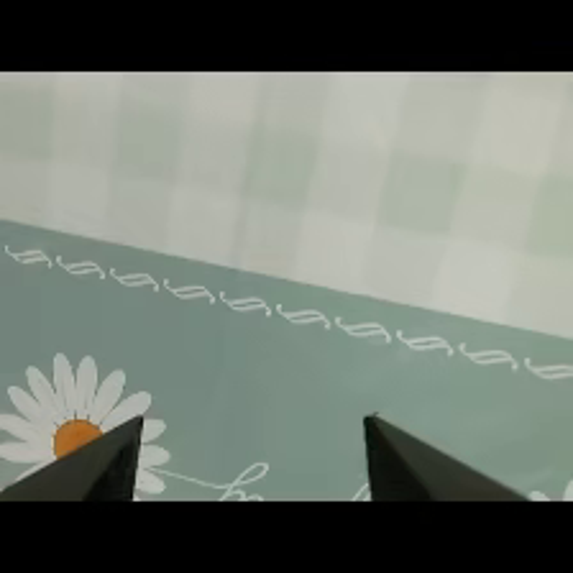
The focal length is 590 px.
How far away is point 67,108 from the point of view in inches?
13.80

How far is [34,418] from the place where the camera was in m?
0.40

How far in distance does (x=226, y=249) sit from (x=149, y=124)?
85 millimetres

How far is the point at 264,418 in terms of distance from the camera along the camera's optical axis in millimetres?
364

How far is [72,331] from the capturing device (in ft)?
1.25

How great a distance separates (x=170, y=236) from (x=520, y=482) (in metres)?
0.25

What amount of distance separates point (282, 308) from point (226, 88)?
0.426 ft

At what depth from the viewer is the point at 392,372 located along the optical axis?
34.5cm

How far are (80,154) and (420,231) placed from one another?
0.21 m

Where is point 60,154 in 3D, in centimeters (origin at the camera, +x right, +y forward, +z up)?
(-11.5, 35.8, 10.0)

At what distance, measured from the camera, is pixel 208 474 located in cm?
37.7

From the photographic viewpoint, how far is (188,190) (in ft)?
1.14

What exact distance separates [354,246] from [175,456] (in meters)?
0.17

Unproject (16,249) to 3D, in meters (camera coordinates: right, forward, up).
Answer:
(-0.149, 0.377, 0.045)

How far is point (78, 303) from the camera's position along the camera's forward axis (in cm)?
37.5

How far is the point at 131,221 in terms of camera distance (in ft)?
1.17

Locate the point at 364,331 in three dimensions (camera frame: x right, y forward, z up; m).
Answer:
(0.068, 0.344, -0.007)

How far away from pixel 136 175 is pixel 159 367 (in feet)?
0.39
